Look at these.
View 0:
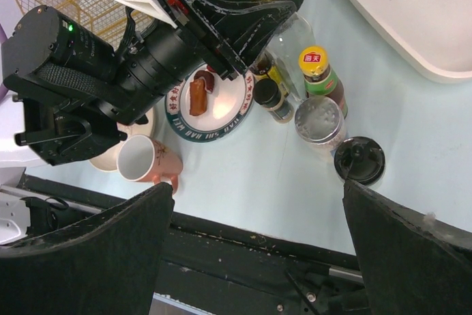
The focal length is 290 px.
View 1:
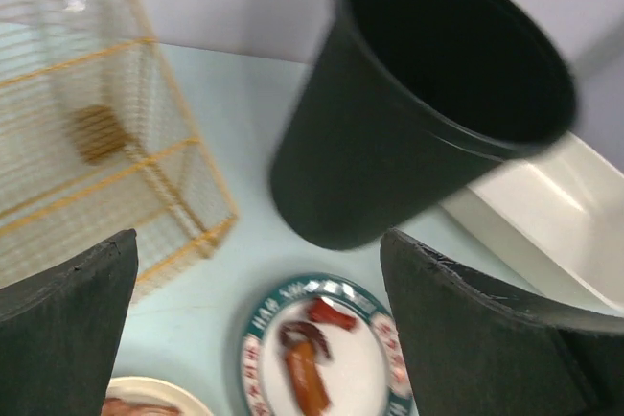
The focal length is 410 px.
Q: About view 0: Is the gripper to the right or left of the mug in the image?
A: right
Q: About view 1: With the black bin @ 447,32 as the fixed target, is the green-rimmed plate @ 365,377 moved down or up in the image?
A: up
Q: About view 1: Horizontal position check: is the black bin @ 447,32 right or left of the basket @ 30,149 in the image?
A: right
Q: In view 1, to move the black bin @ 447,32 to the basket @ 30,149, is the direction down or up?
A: down
